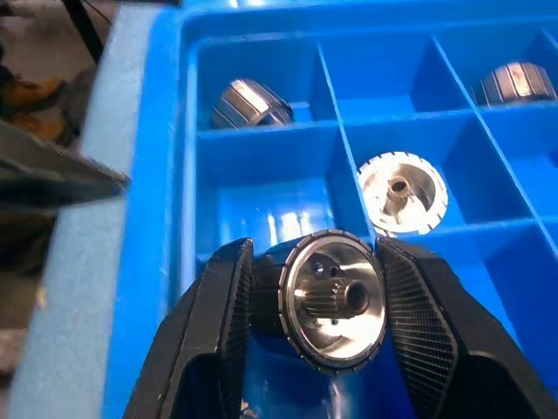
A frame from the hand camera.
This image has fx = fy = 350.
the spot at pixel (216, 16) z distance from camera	0.142 m.
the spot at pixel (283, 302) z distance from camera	0.082 m.
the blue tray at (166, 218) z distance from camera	0.103 m.
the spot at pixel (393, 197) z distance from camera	0.140 m.
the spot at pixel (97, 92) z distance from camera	0.213 m.
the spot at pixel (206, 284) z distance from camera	0.072 m.
